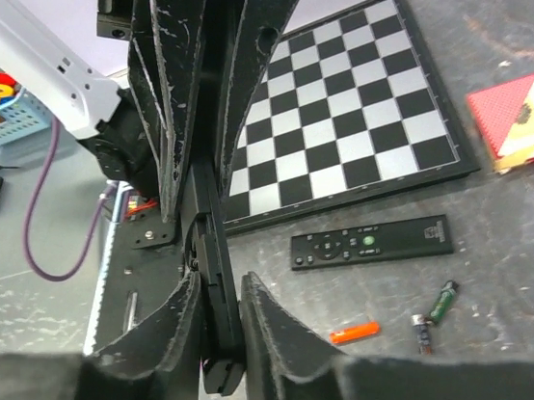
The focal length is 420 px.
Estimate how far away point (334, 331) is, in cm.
38.8
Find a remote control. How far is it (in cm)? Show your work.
Location: (411, 238)
Endpoints: (291, 251), (450, 233)
Apparent size = √((450 - 291)² + (251 - 233)²) = 160 px
Physical size ≈ 14.7 cm
Depth = focal length · physical size / apparent size = 420 · 14.7 / 160 = 38.6 cm
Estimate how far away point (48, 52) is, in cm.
40.0
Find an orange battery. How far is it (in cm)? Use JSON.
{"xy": [365, 330], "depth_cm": 36.8}
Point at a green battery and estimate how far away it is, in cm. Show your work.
Location: (448, 293)
Endpoints: (431, 323), (454, 282)
Apparent size = √((454 - 431)² + (323 - 282)²) = 47 px
Physical size ≈ 4.1 cm
Depth = focal length · physical size / apparent size = 420 · 4.1 / 47 = 36.6 cm
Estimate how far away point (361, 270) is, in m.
0.41
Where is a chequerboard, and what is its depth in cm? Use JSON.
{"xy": [352, 135], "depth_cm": 46.3}
